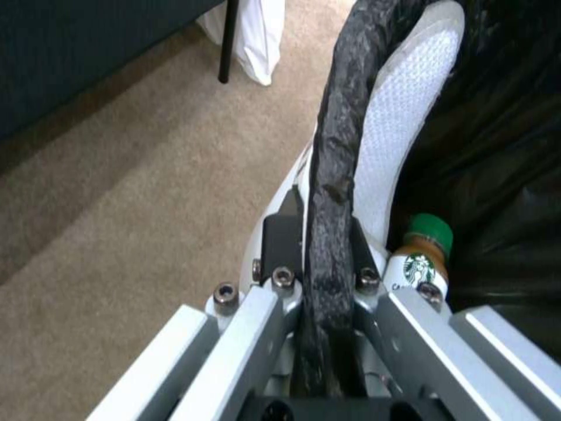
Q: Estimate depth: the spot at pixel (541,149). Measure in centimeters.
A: Around 19.2 centimeters.
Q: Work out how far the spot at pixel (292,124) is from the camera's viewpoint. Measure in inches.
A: Looks like 28.8 inches.
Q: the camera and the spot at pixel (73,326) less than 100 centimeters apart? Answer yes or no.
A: yes
